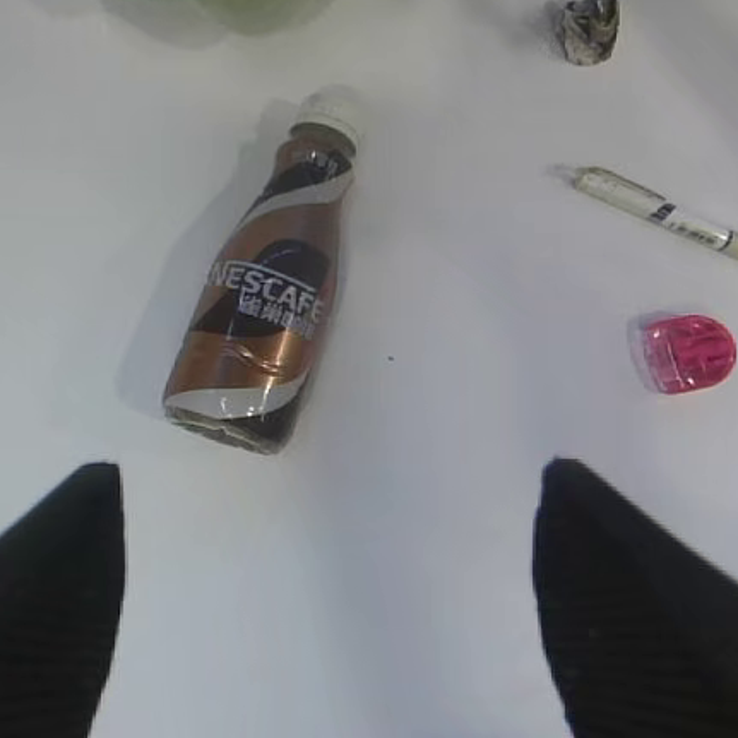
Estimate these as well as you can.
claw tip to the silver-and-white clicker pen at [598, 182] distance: 35.9 cm.
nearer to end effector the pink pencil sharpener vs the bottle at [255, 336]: The bottle.
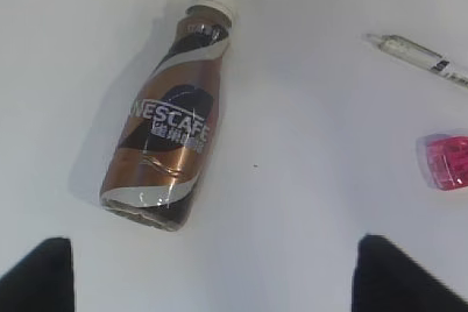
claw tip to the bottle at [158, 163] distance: 22.4 cm.
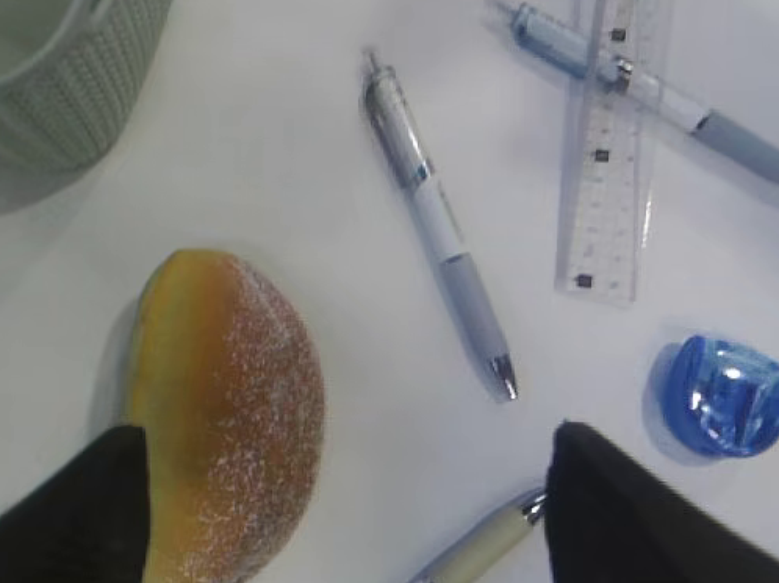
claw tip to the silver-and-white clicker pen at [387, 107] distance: 20.6 cm.
